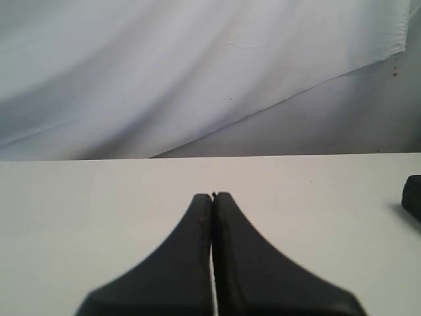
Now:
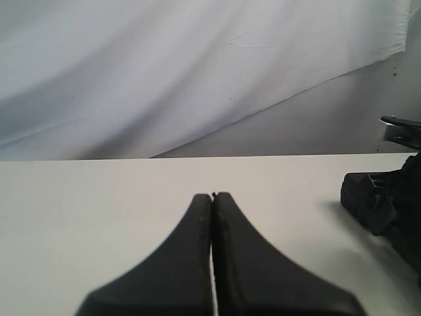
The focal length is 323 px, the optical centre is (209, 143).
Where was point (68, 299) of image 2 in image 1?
[68, 299]
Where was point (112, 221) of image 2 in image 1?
[112, 221]
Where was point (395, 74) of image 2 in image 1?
[395, 74]
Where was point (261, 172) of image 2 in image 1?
[262, 172]
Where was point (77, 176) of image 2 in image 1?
[77, 177]
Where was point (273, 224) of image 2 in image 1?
[274, 224]
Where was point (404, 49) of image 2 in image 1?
[404, 49]
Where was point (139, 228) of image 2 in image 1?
[139, 228]
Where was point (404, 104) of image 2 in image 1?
[404, 104]
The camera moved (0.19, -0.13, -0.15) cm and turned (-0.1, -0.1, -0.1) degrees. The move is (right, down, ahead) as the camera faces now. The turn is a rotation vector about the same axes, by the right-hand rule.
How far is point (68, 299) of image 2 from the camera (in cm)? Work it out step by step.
In image 1: (68, 299)
Lens distortion: small
With the camera's turn undone = (68, 299) rotated by (0.1, 0.1, 0.1) degrees = (69, 298)
Disparity in x = 69 − 68 = 1 px, too small to triangulate
Depth ≈ 35.9 cm
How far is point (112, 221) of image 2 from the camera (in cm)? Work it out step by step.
In image 1: (112, 221)
Lens distortion: small
With the camera's turn undone = (112, 221) rotated by (0.1, 0.1, 0.1) degrees = (113, 220)
Disparity in x = 113 − 112 = 1 px, too small to triangulate
Depth ≈ 49.3 cm
